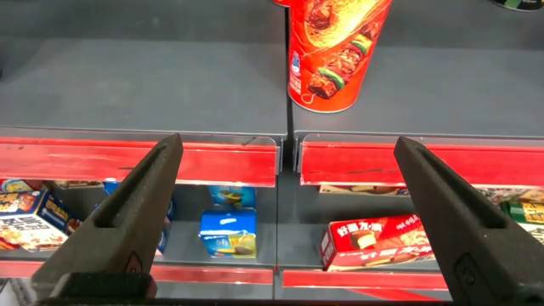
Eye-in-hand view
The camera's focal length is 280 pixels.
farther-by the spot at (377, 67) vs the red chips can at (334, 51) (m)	0.079
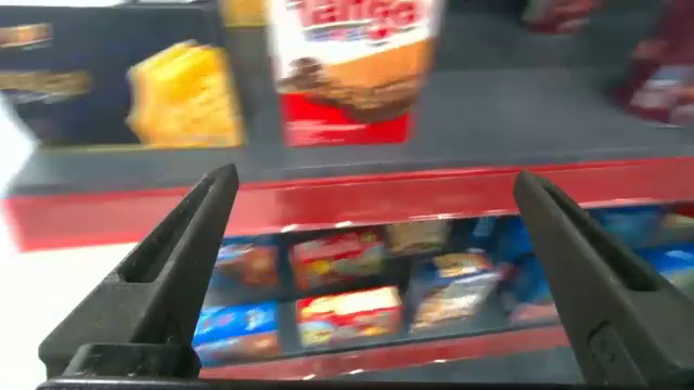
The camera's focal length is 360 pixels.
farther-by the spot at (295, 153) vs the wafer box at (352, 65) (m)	0.042
